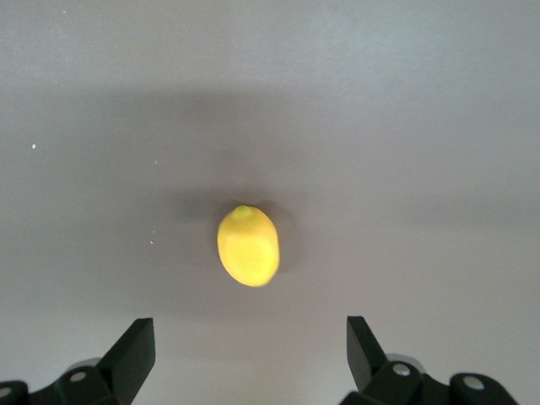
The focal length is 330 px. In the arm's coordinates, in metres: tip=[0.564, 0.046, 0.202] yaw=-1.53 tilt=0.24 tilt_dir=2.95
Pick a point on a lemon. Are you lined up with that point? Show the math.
Lemon: at (249, 245)
Going straight down, the gripper lands at: (270, 195)
Error right in the image ≈ -0.018 m
Error up in the image ≈ -0.034 m
Image right, in the arm's axes = (cos(yaw), sin(yaw)) = (cos(-1.53), sin(-1.53)) = (0.041, -0.999)
Image up, in the arm's axes = (-sin(yaw), cos(yaw)) = (0.999, 0.041)
Move = error right * image right + error up * image up = -0.018 * (0.041, -0.999) + (-0.034) * (0.999, 0.041) = (-0.035, 0.017) m
New position = tip + move = (0.564, 0.046) + (-0.035, 0.017) = (0.529, 0.063) m
Length of the move = sqrt((-0.035)^2 + 0.017^2) = 0.039 m
Lined up (within 0.02 m)? 0.039 >= 0.02, so no
